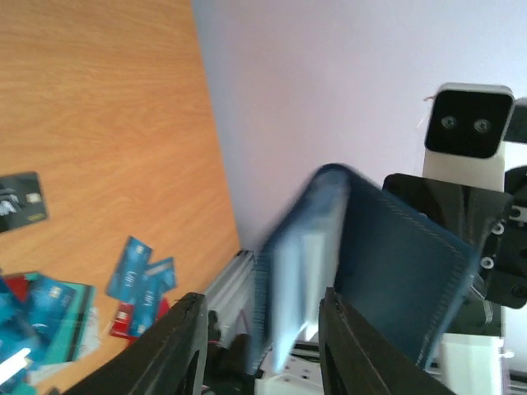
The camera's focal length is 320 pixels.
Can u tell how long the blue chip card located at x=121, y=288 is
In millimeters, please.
84 mm.
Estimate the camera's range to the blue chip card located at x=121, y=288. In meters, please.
0.441 m.
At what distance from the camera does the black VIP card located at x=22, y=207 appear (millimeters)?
328 mm.
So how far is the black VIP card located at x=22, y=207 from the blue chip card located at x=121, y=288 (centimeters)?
17.0 cm.
